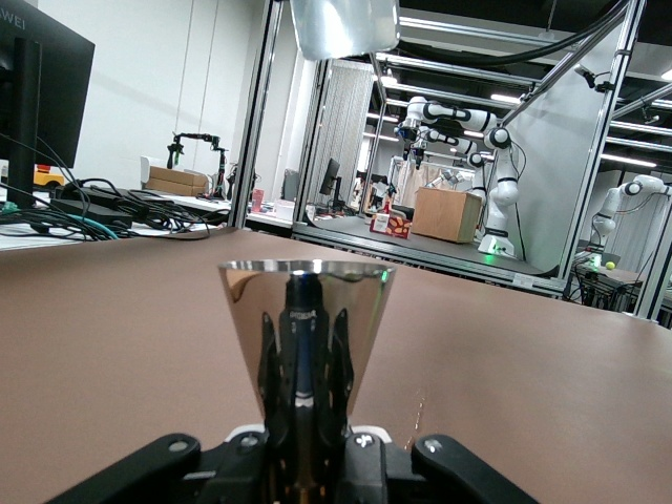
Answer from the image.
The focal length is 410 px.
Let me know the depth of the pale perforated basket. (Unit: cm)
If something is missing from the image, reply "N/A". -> N/A
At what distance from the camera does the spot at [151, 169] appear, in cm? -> 231.5 centimetres
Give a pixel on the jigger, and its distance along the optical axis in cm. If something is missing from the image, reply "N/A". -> [305, 347], 9.9 centimetres
